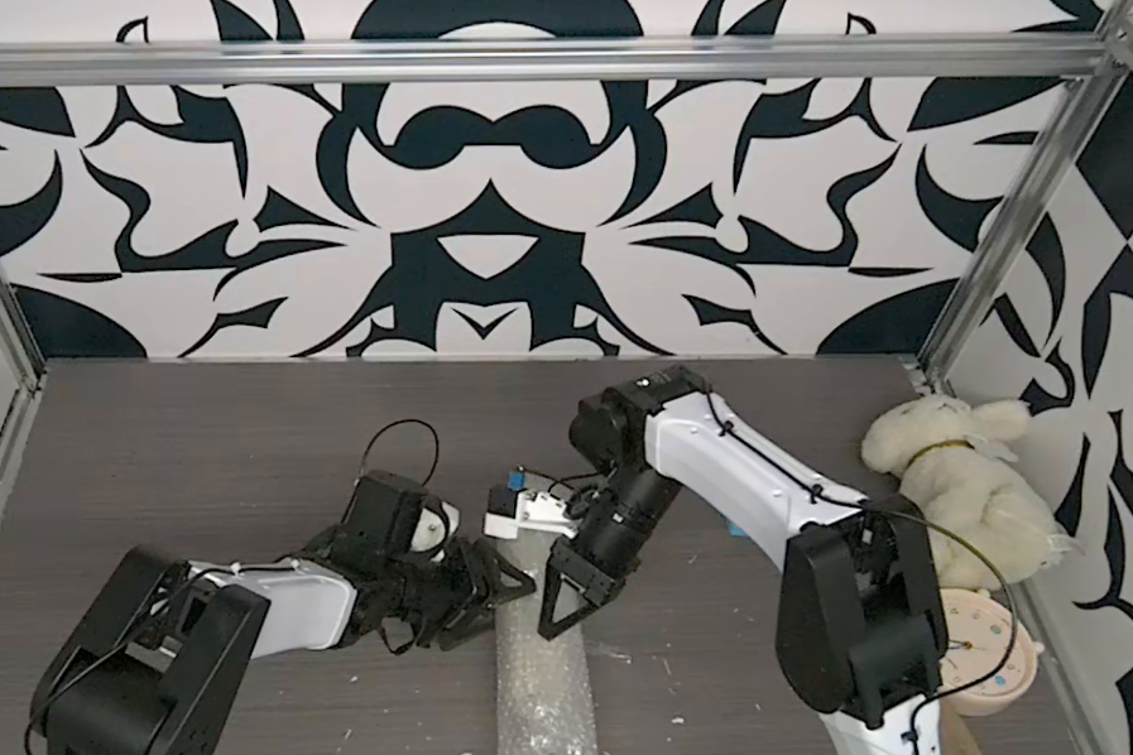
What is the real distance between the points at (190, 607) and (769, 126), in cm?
80.3
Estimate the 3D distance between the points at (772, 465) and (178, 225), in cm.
75.6
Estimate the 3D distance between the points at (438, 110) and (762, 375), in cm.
55.1
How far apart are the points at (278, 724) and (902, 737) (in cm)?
55.6
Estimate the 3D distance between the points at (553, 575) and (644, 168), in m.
0.490
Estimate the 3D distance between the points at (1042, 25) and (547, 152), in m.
0.493
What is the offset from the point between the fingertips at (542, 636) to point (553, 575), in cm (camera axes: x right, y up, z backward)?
0.7, 6.1, 2.9
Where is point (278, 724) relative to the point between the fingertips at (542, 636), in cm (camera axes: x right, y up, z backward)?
-25.2, -9.1, -3.7
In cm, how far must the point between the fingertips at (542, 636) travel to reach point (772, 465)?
30.5
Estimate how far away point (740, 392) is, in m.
1.234
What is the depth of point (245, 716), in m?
0.572
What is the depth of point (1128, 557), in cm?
93.6
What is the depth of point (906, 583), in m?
0.611
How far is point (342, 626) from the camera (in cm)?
73.0
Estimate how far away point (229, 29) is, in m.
0.930
